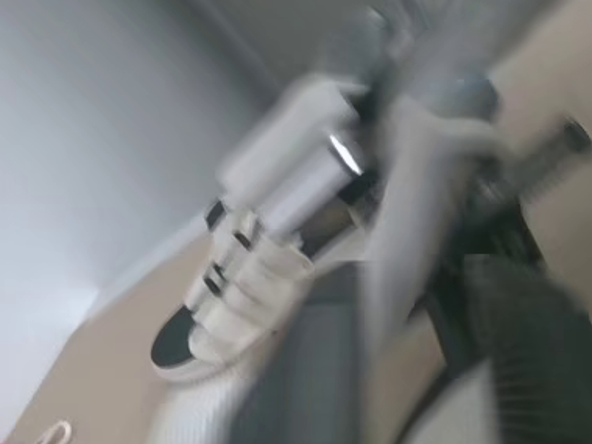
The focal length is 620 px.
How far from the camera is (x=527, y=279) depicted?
0.08m

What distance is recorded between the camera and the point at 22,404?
2.419 feet

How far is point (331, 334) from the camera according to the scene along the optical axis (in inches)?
2.96

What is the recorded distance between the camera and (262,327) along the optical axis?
0.41 metres

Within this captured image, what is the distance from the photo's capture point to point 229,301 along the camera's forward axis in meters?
0.40

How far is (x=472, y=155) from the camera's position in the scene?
0.17m

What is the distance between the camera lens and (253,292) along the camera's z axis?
403 millimetres

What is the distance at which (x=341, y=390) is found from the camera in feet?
0.22
